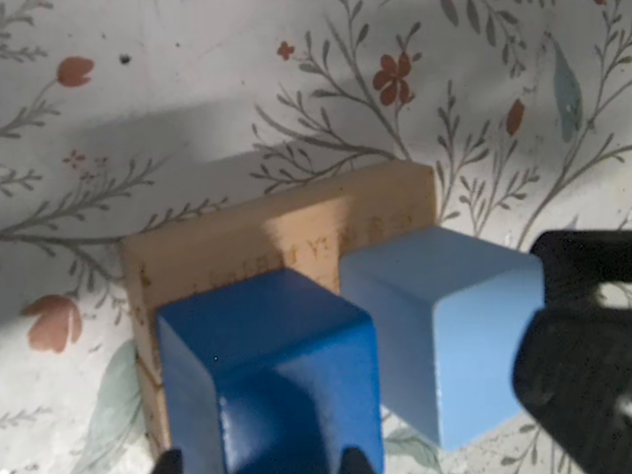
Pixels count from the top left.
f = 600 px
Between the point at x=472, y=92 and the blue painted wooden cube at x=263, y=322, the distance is 0.097 meters.
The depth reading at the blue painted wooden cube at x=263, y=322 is 0.107 meters.
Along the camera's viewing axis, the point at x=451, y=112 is 0.167 meters out.
